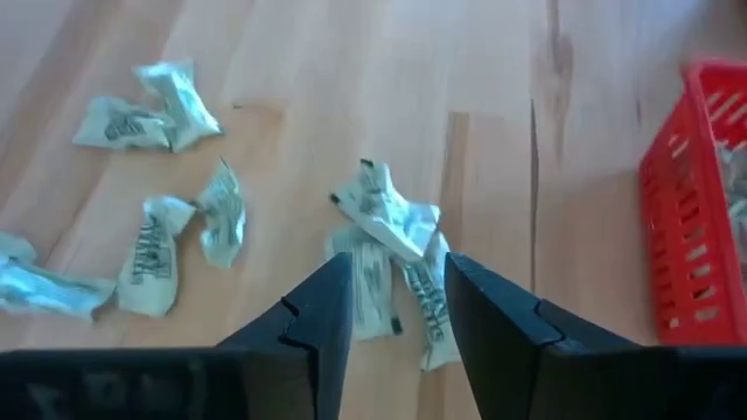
The sideways and vertical offset from the gripper's axis to the red basket located at (689,210) is 104 mm to the right and 7 mm up.
Along the gripper's pointing direction, the red basket located at (689,210) lies ahead of the fingertips by 32 mm.
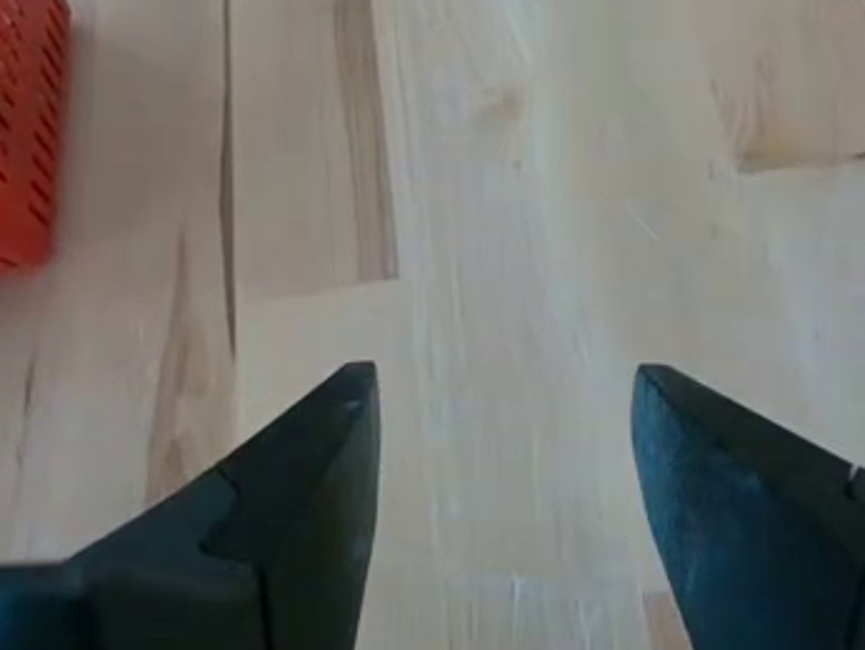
The sideways and vertical offset from the gripper's axis to the basket located at (3,128) is 115 mm to the left and 18 mm up.
Along the gripper's pointing direction, the basket located at (3,128) lies ahead of the fingertips by 97 mm.
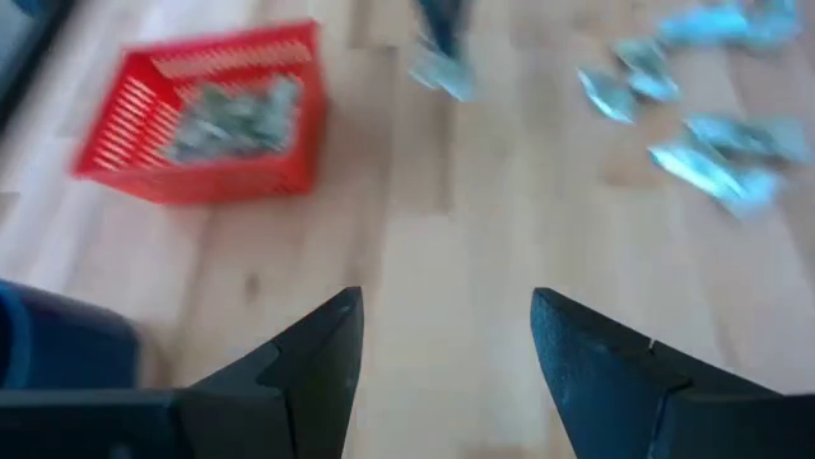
The sideways and vertical offset from the gripper's axis to the basket located at (205,129) is 157 mm to the left and 26 mm up.
Along the gripper's pointing direction, the scattered wrappers located at (712,140) lies ahead of the fingertips by 141 mm.
